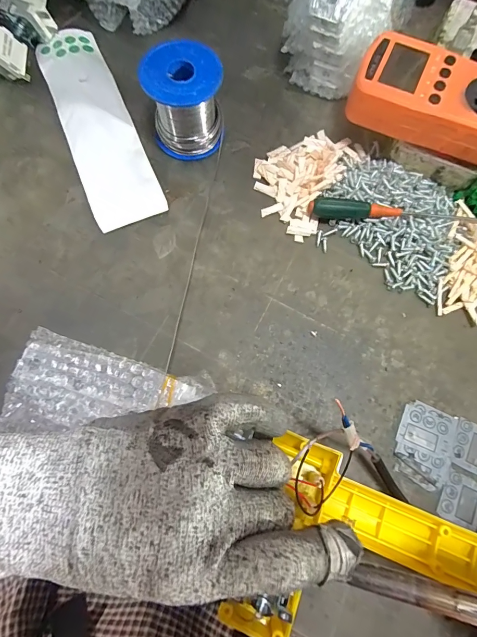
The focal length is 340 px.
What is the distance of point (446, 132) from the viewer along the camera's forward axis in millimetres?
255

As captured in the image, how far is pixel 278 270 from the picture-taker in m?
0.29

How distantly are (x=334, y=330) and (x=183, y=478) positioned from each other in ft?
0.58

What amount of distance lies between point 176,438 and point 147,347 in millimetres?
124

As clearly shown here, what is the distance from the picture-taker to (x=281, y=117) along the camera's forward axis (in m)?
0.33

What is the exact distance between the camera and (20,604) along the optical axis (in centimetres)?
31.7

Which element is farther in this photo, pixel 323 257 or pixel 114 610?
pixel 114 610

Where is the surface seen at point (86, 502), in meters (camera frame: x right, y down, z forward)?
(-0.063, 0.077, 0.140)

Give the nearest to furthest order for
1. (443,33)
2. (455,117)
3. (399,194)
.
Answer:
1. (455,117)
2. (399,194)
3. (443,33)

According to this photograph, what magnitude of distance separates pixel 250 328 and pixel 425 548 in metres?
0.19

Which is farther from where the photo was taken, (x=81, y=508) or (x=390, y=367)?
(x=390, y=367)

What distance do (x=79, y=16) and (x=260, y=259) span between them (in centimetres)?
31.8

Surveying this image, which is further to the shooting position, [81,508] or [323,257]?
[323,257]

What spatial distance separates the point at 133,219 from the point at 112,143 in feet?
0.26

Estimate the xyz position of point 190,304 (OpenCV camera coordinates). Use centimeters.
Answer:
(-3.9, -1.2, 27.6)

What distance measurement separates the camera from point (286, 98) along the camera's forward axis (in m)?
0.33

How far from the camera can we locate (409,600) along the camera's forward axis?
16.1cm

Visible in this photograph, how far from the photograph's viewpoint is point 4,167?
0.30 meters

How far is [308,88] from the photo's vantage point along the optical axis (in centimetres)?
32.8

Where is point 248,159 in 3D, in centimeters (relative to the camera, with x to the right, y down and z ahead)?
(0.9, -14.5, 30.9)

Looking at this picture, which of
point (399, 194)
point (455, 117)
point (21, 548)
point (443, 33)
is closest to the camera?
point (21, 548)

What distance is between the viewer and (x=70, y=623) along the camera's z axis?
0.31 metres

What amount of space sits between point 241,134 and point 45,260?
0.685ft
